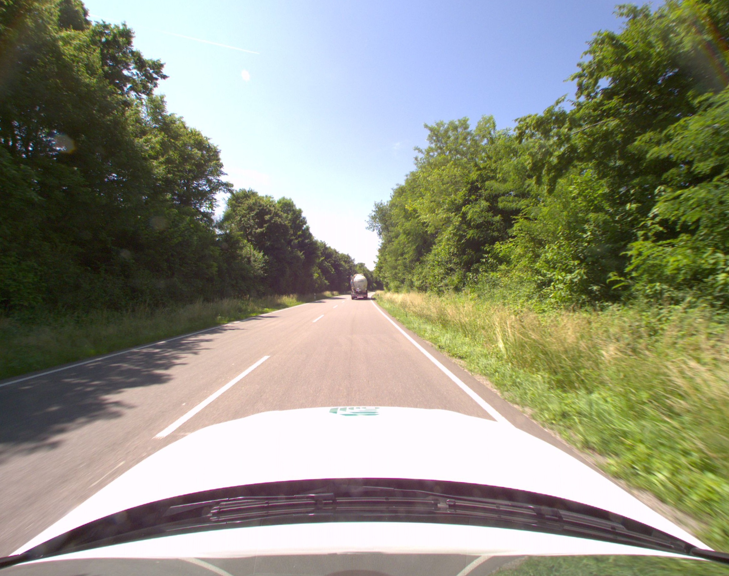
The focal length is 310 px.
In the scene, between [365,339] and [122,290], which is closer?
[365,339]

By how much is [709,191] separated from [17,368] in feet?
43.3

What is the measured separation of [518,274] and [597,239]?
10.9 ft

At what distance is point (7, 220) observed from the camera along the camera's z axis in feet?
31.3

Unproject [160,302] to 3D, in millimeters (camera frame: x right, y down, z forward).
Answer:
(-11810, 838, 17475)

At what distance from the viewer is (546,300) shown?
10.0 meters

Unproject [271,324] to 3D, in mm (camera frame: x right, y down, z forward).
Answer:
(-4281, 1637, 13984)

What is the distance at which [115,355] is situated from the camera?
7.18 meters

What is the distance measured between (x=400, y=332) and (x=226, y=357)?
613 centimetres

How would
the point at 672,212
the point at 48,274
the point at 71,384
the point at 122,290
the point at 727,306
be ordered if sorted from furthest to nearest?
the point at 122,290 → the point at 48,274 → the point at 672,212 → the point at 727,306 → the point at 71,384

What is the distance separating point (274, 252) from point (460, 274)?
2866cm

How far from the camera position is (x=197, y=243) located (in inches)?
946

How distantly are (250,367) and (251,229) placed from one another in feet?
126

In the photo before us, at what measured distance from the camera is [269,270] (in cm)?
3818

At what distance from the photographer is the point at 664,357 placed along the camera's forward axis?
4131mm

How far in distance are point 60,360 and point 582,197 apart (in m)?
14.6

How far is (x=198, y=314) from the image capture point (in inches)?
583

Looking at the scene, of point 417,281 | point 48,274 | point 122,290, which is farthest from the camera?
point 417,281

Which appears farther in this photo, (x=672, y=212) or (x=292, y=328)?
(x=292, y=328)

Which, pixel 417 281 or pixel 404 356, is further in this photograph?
pixel 417 281

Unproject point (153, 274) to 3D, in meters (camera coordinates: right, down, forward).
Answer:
(-12.64, -0.78, 18.04)

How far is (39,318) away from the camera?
10.2 metres

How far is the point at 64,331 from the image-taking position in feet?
27.1
